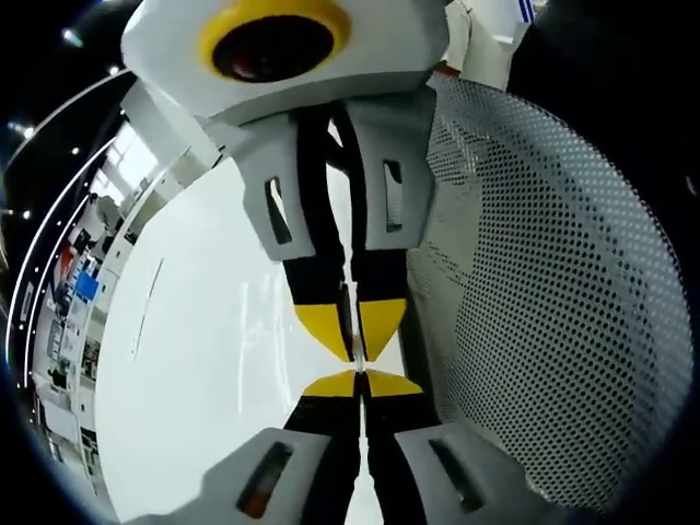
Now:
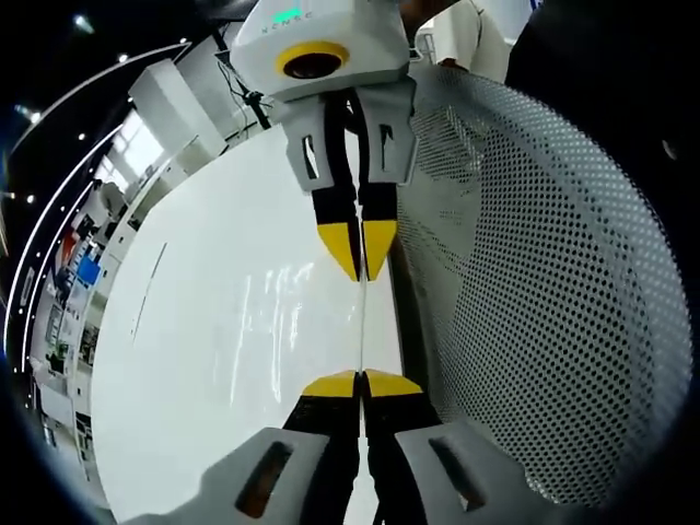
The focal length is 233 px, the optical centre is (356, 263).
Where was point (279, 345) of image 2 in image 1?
[280, 351]
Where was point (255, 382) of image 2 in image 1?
[259, 388]
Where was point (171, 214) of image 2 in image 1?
[168, 227]
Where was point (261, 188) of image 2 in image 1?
hidden
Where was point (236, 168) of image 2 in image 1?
[230, 178]
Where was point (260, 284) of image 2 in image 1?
[259, 292]
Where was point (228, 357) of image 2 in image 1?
[231, 365]
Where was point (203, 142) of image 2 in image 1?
[197, 153]
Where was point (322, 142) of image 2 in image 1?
moved
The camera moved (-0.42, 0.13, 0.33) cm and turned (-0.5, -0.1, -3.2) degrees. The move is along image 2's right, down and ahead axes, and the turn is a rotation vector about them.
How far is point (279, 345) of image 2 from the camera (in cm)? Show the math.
In image 1: (280, 351)
Lens distortion: too large to triangulate
Depth by eye ≈ 21.9 cm
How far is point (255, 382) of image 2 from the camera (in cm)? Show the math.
In image 1: (259, 388)
Lens distortion: too large to triangulate
Depth by eye ≈ 20.2 cm
